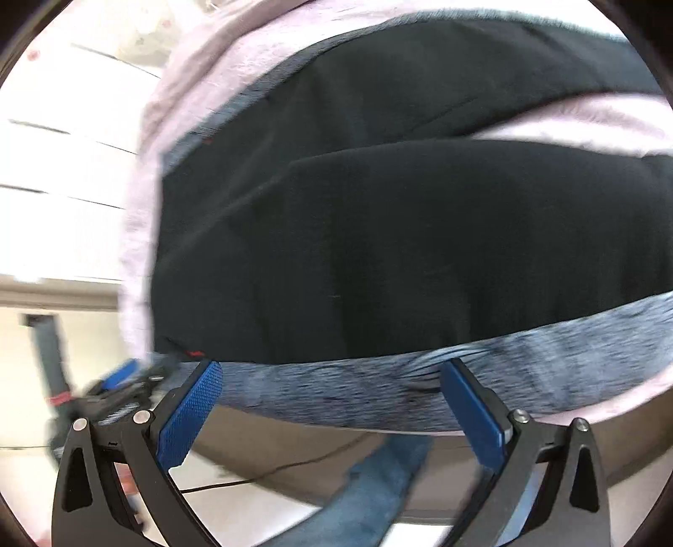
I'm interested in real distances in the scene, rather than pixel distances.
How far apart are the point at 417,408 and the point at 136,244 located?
0.488 meters

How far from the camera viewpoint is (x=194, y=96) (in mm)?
305

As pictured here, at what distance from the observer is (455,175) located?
110 mm

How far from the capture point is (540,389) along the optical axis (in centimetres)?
8.4

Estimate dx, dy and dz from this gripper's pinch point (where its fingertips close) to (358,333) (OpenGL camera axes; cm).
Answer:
(1.3, 1.0, -1.0)

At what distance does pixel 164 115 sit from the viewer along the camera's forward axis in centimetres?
36.3

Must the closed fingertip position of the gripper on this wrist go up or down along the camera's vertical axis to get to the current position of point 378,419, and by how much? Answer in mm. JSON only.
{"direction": "down", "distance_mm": 39}

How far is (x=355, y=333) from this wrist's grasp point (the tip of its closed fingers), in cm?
1.9

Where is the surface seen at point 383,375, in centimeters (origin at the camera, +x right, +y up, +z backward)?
(2.7, -4.7, -12.8)

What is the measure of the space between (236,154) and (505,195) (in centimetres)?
24.2

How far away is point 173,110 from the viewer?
35.2 centimetres

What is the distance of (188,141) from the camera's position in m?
0.294

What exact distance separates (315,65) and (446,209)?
201 millimetres

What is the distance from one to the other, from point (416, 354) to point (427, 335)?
11 mm

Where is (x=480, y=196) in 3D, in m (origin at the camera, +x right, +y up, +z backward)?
(0.072, 0.043, -0.105)

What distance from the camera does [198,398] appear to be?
8.6cm

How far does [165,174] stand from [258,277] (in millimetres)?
306

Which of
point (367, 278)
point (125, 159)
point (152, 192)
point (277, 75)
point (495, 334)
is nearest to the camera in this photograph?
point (495, 334)

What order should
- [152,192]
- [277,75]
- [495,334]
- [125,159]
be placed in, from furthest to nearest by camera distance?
[125,159] > [152,192] > [277,75] > [495,334]

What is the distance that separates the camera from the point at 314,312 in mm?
152

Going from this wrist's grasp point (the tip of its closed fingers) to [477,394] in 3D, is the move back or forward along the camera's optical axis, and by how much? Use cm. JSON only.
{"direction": "back", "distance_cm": 5.1}

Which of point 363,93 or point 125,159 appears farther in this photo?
point 125,159

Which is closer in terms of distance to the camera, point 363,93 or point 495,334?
point 495,334

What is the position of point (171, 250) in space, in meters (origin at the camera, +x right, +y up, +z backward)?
(-0.193, 0.042, -0.268)

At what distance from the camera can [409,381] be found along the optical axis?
12.1 centimetres

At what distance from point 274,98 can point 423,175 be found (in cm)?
19.6
